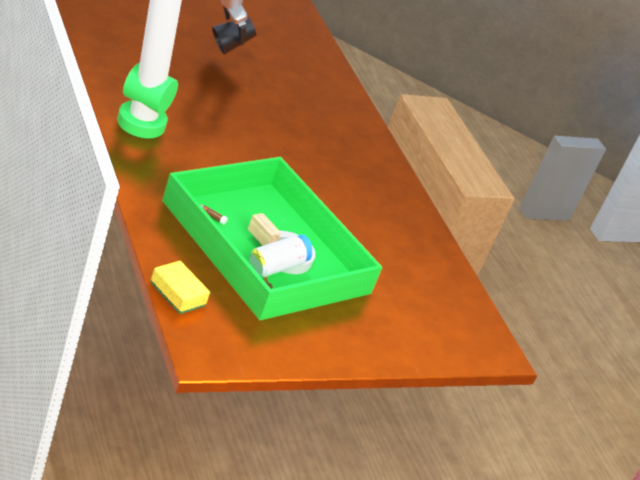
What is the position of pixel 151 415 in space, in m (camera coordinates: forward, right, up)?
(3.646, -0.454, -0.473)

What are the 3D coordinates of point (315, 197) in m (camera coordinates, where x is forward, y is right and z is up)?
(3.015, -0.010, 0.095)

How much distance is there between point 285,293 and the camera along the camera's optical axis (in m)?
2.73

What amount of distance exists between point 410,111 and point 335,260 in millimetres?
1541

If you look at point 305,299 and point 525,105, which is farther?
point 525,105

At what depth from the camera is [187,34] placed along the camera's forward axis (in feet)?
11.73

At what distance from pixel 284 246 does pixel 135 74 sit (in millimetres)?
580

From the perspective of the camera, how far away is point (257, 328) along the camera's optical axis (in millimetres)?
2720

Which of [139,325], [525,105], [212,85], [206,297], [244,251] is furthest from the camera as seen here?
[525,105]

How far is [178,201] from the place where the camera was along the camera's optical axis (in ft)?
9.55

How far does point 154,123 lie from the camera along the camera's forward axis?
3.13 m

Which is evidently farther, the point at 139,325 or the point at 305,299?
the point at 139,325

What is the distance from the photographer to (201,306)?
106.94 inches

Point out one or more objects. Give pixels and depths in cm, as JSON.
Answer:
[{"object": "jar", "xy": [281, 255], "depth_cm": 280.6}, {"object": "sponge", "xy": [179, 287], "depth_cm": 268.6}]

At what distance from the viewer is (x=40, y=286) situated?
8.298 ft

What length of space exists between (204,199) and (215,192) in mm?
41

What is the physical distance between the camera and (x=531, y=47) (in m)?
5.35

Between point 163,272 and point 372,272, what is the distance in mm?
456
